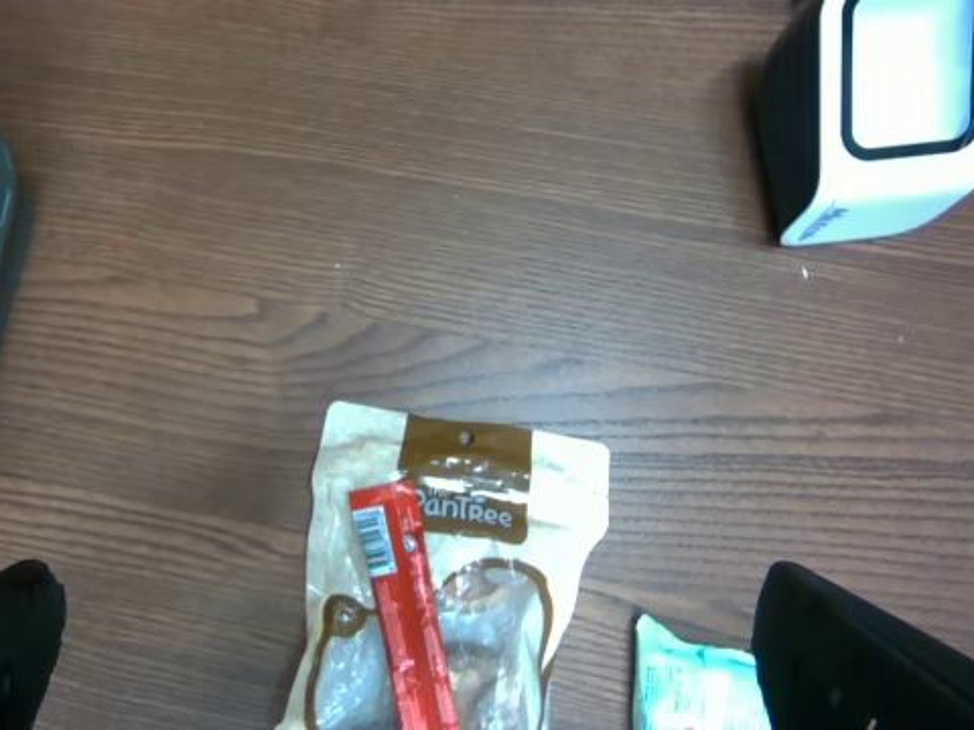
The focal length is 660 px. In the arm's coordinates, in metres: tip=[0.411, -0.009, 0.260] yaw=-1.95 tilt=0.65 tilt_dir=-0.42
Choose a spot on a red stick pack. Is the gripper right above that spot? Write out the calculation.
Red stick pack: pixel (386, 507)
Spot straight below the gripper: (383, 529)
Offset right in the image ~ 0.001 m
Offset up in the image ~ 0.010 m
Image right, in the arm's axes = (cos(yaw), sin(yaw)) = (cos(-1.95), sin(-1.95)) = (-0.370, -0.929)
Image up, in the arm's axes = (-sin(yaw), cos(yaw)) = (0.929, -0.370)
Move = offset right * image right + offset up * image up = 0.001 * (-0.370, -0.929) + 0.010 * (0.929, -0.370) = (0.009, -0.005) m
Goal = tip + move = (0.411, -0.009) + (0.009, -0.005) = (0.420, -0.014) m
Length of the move = sqrt(0.009**2 + (-0.005)**2) = 0.010 m
Lined up (within 0.02 m)? 0.010 < 0.02, so yes
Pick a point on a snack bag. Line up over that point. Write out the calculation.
Snack bag: pixel (512, 483)
Spot straight below the gripper: (383, 529)
Offset right in the image ~ 0.066 m
Offset up in the image ~ 0.023 m
Image right, in the arm's axes = (cos(yaw), sin(yaw)) = (cos(-1.95), sin(-1.95)) = (-0.370, -0.929)
Image up, in the arm's axes = (-sin(yaw), cos(yaw)) = (0.929, -0.370)
Move = offset right * image right + offset up * image up = 0.066 * (-0.370, -0.929) + 0.023 * (0.929, -0.370) = (-0.003, -0.070) m
Goal = tip + move = (0.411, -0.009) + (-0.003, -0.070) = (0.408, -0.079) m
Length of the move = sqrt((-0.003)**2 + (-0.070)**2) = 0.070 m
Lined up to begin with (within 0.02 m)? 0.070 >= 0.02, so no
